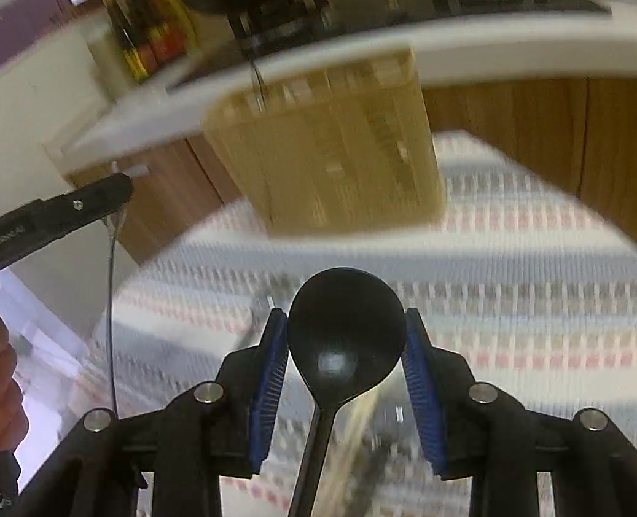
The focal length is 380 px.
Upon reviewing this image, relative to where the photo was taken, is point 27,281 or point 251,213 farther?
point 27,281

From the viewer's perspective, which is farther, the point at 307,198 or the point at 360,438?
the point at 307,198

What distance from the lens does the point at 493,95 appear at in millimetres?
396

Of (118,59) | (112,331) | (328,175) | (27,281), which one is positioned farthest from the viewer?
(118,59)

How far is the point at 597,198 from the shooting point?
0.46 meters

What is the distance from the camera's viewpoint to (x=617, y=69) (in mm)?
297

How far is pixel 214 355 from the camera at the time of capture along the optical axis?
0.33m

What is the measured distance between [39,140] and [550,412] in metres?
0.97

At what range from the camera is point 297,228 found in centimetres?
37.7

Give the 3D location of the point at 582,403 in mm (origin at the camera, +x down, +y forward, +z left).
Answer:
(95, 182, -162)

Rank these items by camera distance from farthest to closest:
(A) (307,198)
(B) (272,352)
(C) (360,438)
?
(A) (307,198) > (C) (360,438) > (B) (272,352)

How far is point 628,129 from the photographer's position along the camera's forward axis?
363mm

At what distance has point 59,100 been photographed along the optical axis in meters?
0.69

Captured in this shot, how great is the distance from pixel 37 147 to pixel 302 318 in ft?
2.85

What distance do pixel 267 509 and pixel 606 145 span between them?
572mm

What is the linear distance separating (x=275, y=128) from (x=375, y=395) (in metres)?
0.21

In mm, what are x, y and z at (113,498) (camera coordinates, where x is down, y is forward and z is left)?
(47, 54, 40)

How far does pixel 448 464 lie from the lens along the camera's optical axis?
63mm

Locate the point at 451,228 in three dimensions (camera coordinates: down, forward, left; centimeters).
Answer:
(-2.6, 31.6, -11.7)

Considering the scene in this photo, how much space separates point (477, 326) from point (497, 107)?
0.31 m

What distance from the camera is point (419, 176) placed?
0.967 ft

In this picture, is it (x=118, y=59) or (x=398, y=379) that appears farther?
(x=118, y=59)

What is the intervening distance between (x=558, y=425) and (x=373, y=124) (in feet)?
0.79
